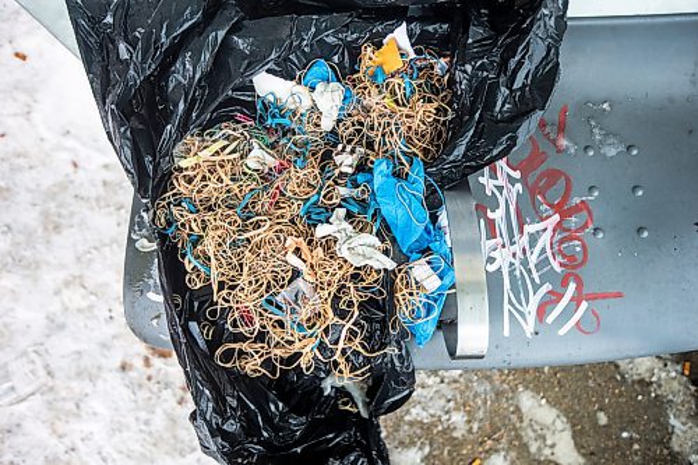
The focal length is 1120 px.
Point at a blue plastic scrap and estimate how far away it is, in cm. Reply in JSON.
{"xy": [413, 236], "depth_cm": 134.8}
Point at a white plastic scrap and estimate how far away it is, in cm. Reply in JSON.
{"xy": [355, 243], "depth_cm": 134.4}
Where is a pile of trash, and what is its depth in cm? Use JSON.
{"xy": [317, 217], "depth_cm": 140.7}
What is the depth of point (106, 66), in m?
1.319
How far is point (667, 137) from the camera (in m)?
1.439
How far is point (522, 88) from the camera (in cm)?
134.6
